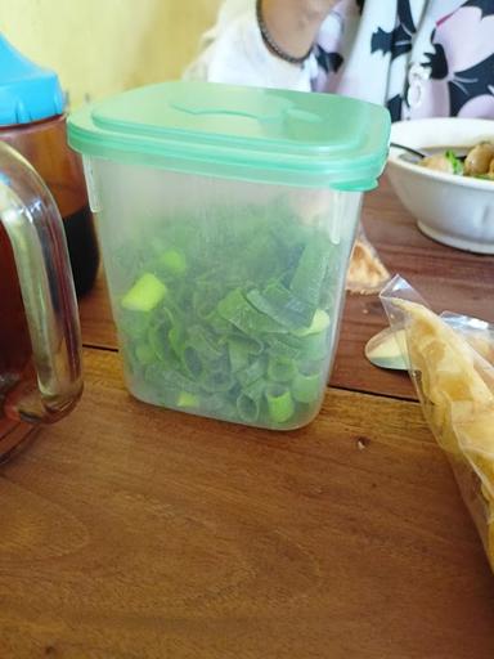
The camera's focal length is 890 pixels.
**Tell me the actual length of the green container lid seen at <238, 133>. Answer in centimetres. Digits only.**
13.8

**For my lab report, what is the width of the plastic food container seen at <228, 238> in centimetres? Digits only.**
11.4

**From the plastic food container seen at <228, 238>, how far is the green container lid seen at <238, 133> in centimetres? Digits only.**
4.8

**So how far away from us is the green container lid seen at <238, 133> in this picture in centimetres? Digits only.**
37.6

